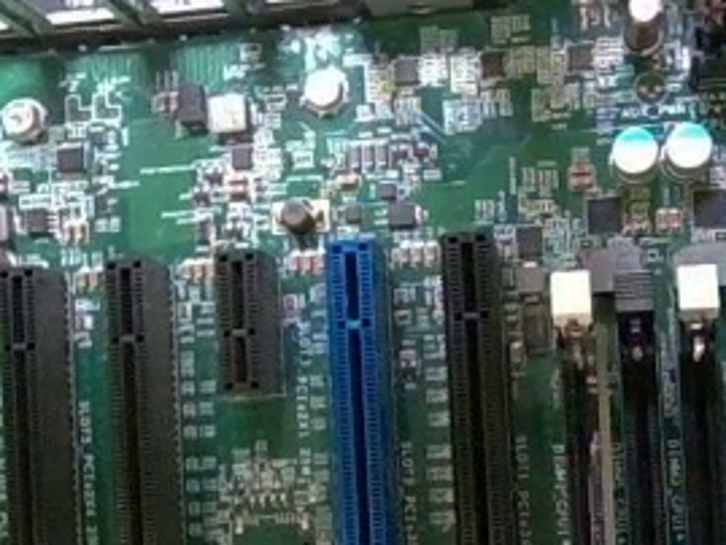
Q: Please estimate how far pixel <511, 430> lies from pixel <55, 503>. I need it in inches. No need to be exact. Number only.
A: 3
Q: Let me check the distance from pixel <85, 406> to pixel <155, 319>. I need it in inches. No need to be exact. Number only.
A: 1
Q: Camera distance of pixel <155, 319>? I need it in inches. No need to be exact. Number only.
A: 8
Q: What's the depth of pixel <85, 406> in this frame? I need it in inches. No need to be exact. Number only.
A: 8
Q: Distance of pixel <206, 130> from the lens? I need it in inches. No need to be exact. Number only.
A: 8
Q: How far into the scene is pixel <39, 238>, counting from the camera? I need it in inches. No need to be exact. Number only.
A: 8
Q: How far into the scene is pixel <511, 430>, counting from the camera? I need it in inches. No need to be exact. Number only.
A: 7
